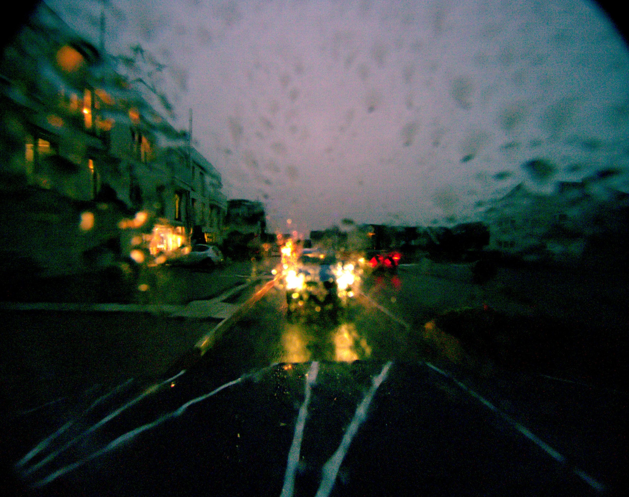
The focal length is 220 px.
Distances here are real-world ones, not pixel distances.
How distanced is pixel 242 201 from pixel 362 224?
4213 cm

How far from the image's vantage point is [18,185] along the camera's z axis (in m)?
7.77

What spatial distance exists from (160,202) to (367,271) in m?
16.0

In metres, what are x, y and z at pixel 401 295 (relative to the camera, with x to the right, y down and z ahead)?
(3.09, 1.60, 7.90)

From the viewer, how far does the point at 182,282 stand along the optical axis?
31.1 feet

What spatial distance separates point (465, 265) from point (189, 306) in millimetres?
21208

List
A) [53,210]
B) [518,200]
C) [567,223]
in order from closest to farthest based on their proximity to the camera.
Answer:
[53,210], [567,223], [518,200]

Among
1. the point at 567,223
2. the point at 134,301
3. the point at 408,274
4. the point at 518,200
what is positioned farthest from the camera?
the point at 518,200

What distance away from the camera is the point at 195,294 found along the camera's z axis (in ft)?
23.9

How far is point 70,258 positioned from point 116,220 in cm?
316

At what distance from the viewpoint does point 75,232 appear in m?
9.82

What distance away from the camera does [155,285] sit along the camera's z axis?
8.65m

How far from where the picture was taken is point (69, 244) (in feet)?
31.3

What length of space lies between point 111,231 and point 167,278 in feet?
15.6

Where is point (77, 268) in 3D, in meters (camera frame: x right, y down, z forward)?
(-10.69, 0.79, 9.90)

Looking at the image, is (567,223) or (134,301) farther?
(567,223)

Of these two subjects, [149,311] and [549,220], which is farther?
[549,220]

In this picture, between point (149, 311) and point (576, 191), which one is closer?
point (149, 311)

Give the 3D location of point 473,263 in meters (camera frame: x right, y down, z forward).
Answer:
(16.65, 1.32, 23.40)

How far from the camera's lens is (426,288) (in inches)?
360

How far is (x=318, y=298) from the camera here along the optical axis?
5674 mm

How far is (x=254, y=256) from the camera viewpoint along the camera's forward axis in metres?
23.5

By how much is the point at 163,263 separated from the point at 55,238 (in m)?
4.61
